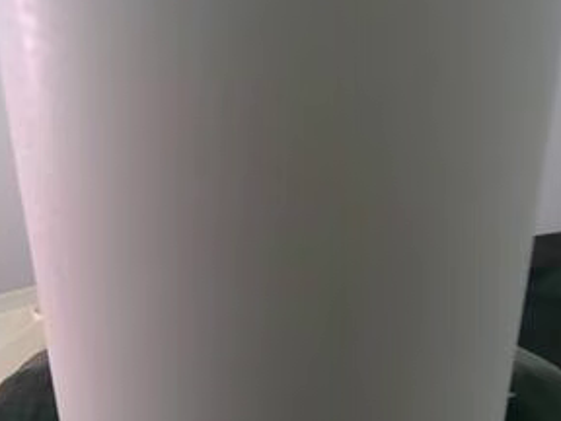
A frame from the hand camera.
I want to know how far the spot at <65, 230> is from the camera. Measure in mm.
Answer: 55 millimetres
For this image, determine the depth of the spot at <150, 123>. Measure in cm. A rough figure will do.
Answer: 5 centimetres
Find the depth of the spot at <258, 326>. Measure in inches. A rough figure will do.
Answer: 2 inches
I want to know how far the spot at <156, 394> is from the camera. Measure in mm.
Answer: 53 millimetres
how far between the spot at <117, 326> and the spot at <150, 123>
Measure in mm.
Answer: 14 millimetres
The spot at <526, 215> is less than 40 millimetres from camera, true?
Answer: no
